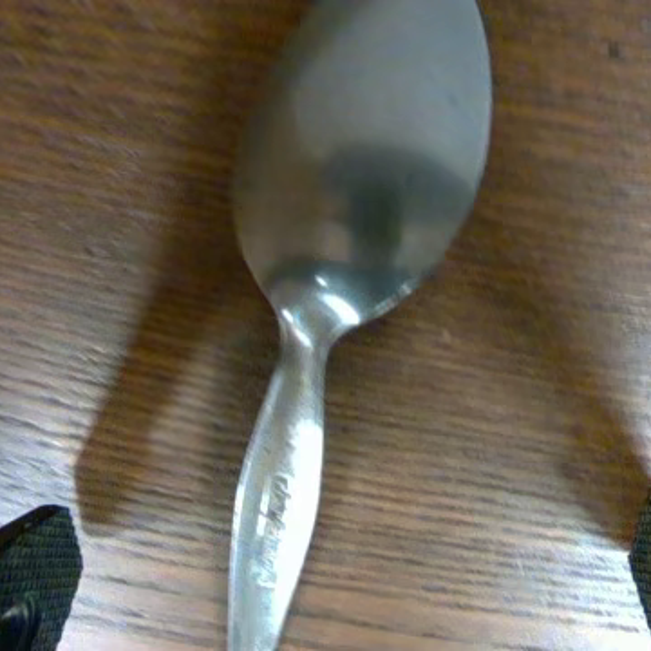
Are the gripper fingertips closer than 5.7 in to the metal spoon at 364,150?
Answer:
yep
